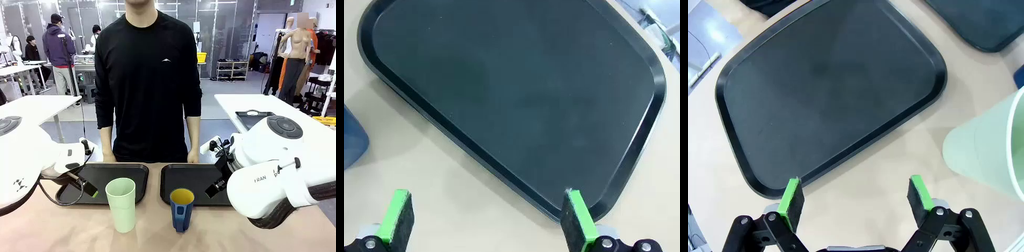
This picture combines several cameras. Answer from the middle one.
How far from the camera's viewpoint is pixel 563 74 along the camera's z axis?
29.8 centimetres

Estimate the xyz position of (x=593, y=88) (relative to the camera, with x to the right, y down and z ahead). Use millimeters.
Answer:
(98, -44, 307)

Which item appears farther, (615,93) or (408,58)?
(615,93)

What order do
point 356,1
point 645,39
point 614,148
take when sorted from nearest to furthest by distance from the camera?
point 356,1
point 614,148
point 645,39

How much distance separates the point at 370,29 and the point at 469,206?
208 millimetres

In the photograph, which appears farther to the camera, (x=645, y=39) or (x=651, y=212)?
(x=645, y=39)

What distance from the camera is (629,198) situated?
0.311 meters

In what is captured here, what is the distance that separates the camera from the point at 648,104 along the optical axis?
13.10 inches

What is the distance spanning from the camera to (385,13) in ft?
0.808

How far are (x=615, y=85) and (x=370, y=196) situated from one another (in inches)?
12.10

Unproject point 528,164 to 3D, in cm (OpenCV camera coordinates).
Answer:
(1.8, 3.9, 27.3)

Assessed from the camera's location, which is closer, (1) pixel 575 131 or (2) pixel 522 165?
(2) pixel 522 165

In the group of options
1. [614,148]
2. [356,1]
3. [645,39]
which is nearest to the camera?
[356,1]

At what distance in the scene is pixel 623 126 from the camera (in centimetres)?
31.4

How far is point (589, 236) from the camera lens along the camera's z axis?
97 mm

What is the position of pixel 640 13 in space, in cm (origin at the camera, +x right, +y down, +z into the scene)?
(84.4, -71.1, 148.7)

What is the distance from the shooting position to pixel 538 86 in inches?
11.28

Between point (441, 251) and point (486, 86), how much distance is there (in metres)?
0.174

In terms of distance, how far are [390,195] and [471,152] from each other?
0.297ft

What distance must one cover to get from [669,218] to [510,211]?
0.815 ft

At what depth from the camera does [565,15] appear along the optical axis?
310 mm

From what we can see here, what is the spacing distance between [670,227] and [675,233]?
0.020 meters

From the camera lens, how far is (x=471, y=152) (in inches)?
9.59
